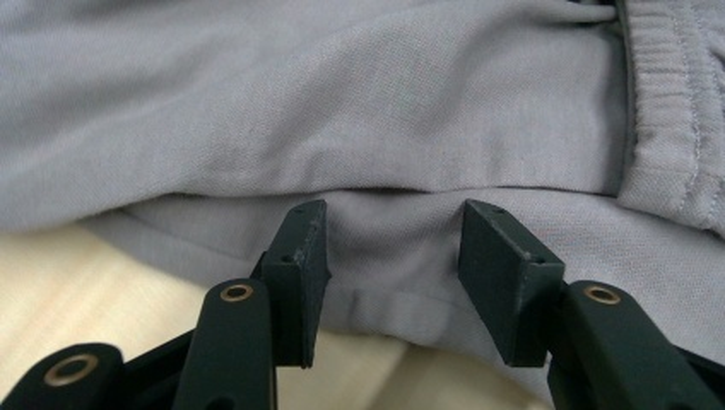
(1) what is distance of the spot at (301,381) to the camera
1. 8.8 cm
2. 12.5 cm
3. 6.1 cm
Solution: 1
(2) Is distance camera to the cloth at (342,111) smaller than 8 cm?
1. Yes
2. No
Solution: 2
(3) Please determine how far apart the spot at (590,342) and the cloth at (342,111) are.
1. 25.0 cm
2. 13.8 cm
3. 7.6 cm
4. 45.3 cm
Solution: 3
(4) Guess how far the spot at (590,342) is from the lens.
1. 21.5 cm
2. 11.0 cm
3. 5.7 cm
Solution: 3
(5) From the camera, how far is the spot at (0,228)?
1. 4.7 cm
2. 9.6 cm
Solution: 2
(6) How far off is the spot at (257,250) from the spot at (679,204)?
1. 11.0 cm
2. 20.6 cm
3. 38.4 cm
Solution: 1
